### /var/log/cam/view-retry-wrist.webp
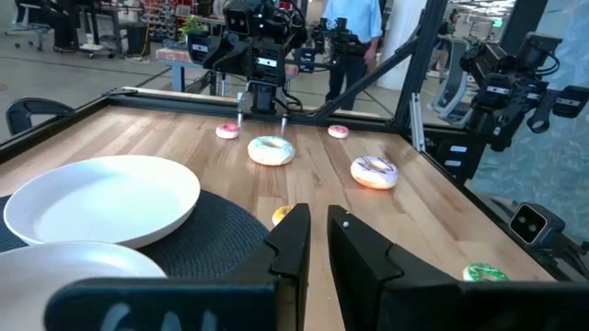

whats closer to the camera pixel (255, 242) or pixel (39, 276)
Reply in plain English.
Pixel (39, 276) is closer to the camera.
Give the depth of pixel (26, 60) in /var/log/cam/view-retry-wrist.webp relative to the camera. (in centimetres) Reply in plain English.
About 364.1 centimeters from the camera.
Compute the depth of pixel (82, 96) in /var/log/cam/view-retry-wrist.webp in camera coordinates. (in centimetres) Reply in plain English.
Pixel (82, 96) in /var/log/cam/view-retry-wrist.webp sits about 272.8 centimeters away.
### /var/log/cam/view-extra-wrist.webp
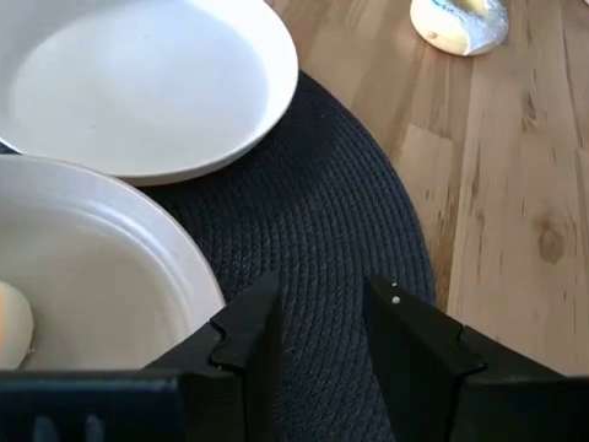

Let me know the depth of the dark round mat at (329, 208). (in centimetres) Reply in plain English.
Its depth is about 23.6 centimeters.
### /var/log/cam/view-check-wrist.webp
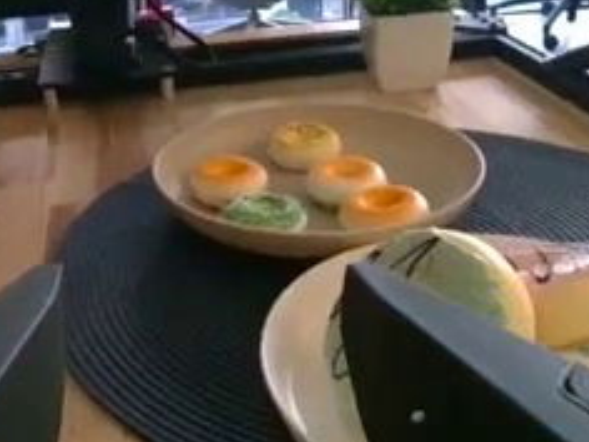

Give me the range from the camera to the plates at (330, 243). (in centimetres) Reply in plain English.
43.3 centimeters.
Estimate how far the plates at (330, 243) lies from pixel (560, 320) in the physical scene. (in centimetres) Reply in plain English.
Around 13.2 centimeters.
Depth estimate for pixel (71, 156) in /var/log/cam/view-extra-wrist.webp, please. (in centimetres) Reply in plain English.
Pixel (71, 156) in /var/log/cam/view-extra-wrist.webp sits about 21.7 centimeters away.
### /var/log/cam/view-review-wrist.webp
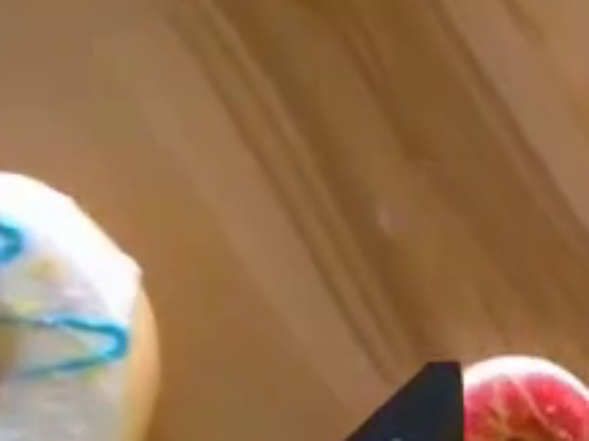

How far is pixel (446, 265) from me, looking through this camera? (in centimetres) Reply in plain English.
22.0 centimeters from the camera.
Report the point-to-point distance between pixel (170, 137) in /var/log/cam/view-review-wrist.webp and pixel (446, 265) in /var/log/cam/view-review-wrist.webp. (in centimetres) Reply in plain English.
Estimated: 7.3 centimeters.
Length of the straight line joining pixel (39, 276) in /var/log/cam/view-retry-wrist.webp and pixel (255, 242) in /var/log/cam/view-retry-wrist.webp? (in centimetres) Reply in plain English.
About 19.6 centimeters apart.
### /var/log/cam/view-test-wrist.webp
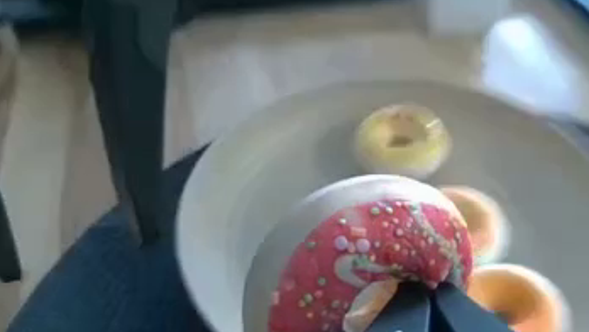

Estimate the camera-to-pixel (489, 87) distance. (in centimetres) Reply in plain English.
Pixel (489, 87) sits about 36.3 centimeters away.
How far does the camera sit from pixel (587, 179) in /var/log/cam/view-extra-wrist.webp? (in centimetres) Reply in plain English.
Depth: 29.4 centimeters.
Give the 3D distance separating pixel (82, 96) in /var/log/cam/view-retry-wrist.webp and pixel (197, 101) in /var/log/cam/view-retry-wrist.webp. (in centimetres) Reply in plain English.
They're about 266.3 centimeters apart.
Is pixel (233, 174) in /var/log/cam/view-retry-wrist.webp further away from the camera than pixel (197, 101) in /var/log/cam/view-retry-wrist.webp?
Nope.
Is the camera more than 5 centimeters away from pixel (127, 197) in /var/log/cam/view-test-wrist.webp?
Yep.
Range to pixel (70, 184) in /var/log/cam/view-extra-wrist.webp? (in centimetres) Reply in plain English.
Estimated at 18.8 centimeters.
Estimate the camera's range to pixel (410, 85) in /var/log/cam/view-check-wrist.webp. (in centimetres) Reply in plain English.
73.5 centimeters from the camera.
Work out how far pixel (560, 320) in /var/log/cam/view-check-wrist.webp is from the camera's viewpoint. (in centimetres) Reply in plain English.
The camera is 33.1 centimeters from pixel (560, 320) in /var/log/cam/view-check-wrist.webp.
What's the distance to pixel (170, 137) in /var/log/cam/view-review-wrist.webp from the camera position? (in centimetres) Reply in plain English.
21.9 centimeters or so.
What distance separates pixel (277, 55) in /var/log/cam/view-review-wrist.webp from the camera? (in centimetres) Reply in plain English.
Approximately 22.0 centimeters.
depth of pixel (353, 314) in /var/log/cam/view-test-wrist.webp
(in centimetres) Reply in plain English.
Somewhere near 10.1 centimeters.
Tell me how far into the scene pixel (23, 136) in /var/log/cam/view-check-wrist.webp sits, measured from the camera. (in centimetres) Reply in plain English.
It's about 64.0 centimeters away.
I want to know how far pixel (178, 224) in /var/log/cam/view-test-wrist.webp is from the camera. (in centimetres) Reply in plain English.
The camera is 23.6 centimeters from pixel (178, 224) in /var/log/cam/view-test-wrist.webp.
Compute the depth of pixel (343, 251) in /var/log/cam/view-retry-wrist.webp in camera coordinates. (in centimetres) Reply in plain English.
I'd estimate 8.4 centimeters.
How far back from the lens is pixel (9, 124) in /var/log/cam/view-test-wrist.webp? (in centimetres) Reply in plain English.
Looks like 35.2 centimeters.
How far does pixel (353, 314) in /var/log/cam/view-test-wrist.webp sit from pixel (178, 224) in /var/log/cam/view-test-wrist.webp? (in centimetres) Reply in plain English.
approx 14.7 centimeters
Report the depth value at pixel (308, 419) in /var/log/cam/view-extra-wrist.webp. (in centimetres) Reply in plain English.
Depth: 17.8 centimeters.
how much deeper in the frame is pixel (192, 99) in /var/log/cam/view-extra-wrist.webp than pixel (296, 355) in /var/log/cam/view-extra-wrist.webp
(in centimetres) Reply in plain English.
Roughly 6.5 centimeters.
